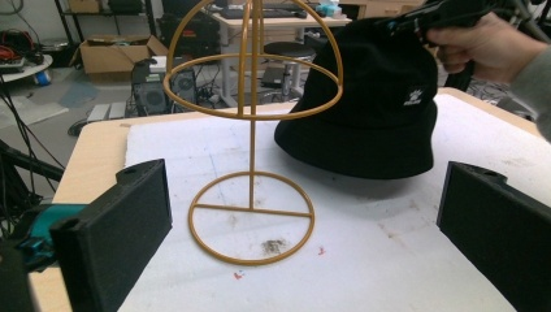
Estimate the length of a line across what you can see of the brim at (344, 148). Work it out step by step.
Actual size ≈ 19.9 cm
Endpoints: (289, 155), (430, 138)
Size in the image = √((430 − 289)² + (155 − 138)²) = 142 px
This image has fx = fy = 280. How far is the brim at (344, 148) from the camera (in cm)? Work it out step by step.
Distance from the camera = focal length × actual size / size in the image = 280 × 19.9 / 142 = 39.2 cm
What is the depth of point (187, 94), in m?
1.773
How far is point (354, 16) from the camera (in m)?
2.706
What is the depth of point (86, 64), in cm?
223.0
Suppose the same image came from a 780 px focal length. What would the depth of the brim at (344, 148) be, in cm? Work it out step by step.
Distance from the camera = focal length × actual size / size in the image = 780 × 19.9 / 142 = 109.3 cm
